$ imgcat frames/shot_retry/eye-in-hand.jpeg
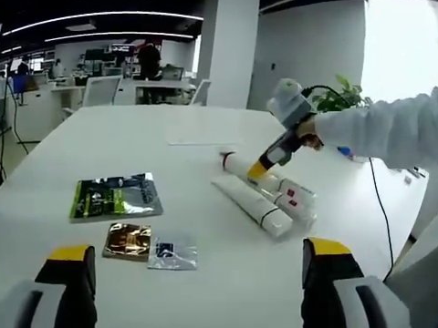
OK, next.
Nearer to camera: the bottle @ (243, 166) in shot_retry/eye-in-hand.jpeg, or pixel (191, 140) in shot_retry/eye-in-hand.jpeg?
bottle @ (243, 166) in shot_retry/eye-in-hand.jpeg
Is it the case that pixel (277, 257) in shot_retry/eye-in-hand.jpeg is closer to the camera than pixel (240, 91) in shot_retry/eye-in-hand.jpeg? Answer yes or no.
yes
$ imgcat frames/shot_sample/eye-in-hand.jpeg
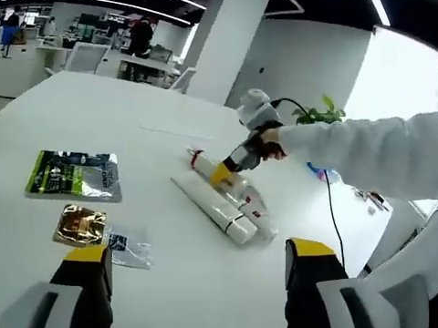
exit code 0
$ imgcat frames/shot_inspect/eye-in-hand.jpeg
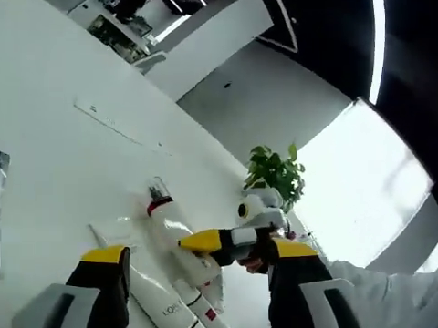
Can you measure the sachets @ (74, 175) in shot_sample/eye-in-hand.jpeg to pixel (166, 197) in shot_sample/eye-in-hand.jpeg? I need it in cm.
16
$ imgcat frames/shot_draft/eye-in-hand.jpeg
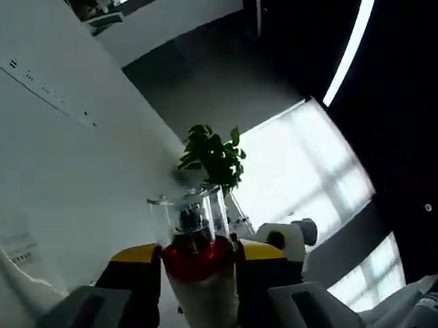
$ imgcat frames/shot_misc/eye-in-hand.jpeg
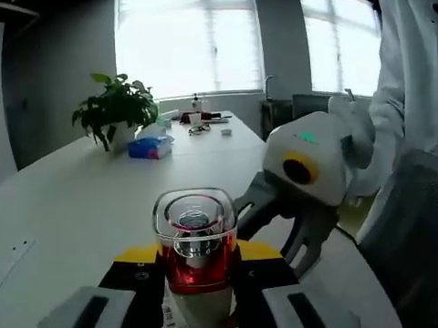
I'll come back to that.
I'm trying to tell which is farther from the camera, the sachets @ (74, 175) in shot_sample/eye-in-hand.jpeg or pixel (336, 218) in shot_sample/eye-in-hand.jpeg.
pixel (336, 218) in shot_sample/eye-in-hand.jpeg
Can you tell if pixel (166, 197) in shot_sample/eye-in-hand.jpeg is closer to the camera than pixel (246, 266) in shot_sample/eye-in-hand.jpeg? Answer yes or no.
no
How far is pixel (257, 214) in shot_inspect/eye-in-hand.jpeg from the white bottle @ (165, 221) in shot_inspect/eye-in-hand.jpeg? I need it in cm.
14
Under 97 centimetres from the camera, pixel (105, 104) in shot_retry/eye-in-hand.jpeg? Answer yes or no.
no
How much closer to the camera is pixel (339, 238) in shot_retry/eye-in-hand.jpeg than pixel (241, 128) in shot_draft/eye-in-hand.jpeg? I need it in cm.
234
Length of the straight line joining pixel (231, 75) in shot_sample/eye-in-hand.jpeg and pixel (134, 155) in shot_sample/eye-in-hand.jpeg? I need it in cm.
303
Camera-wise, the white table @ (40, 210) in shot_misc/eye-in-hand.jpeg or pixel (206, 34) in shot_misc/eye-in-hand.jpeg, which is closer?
white table @ (40, 210) in shot_misc/eye-in-hand.jpeg
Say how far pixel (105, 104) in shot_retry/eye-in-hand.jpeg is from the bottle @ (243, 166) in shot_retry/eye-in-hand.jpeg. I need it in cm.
176
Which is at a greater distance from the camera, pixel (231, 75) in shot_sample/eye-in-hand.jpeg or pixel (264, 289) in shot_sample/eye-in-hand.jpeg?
pixel (231, 75) in shot_sample/eye-in-hand.jpeg
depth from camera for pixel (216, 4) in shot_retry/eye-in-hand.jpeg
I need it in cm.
228
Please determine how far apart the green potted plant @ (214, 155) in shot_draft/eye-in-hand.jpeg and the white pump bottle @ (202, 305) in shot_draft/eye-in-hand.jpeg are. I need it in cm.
80
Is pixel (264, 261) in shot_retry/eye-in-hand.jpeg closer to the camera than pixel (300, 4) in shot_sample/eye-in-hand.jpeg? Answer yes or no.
yes
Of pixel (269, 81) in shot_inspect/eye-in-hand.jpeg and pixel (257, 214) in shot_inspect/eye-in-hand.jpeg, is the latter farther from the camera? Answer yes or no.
no
